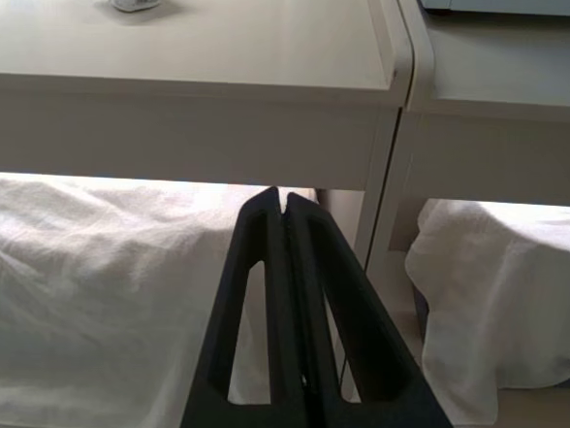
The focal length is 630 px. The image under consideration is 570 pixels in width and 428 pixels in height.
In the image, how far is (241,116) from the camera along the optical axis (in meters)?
0.511

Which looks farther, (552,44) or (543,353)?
(543,353)

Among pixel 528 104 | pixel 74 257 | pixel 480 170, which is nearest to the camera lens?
pixel 528 104

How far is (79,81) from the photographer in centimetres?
48.7

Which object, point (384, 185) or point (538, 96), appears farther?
point (384, 185)

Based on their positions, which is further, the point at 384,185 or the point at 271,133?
the point at 384,185

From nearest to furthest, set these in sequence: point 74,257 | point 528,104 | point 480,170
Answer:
point 528,104 < point 480,170 < point 74,257

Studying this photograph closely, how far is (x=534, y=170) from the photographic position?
54.3 cm

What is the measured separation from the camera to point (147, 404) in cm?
81.2

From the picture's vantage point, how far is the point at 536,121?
1.674ft

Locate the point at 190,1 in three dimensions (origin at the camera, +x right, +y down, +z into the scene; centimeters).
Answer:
(-9.2, -20.3, 60.7)

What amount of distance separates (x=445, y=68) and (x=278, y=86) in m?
0.141

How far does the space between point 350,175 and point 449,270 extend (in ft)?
1.193

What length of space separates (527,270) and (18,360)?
0.667m

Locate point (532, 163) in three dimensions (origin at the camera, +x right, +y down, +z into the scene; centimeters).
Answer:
(20.1, -4.1, 53.7)

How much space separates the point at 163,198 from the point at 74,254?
13.5 cm

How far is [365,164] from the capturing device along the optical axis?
0.551 m

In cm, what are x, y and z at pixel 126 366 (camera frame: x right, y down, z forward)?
(-21.1, 20.2, 81.7)

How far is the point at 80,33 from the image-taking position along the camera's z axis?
1.784 feet

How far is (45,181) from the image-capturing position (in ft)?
2.708

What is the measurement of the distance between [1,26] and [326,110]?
0.298m

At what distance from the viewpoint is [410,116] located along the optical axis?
0.517 meters

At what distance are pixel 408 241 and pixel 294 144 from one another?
0.461 m
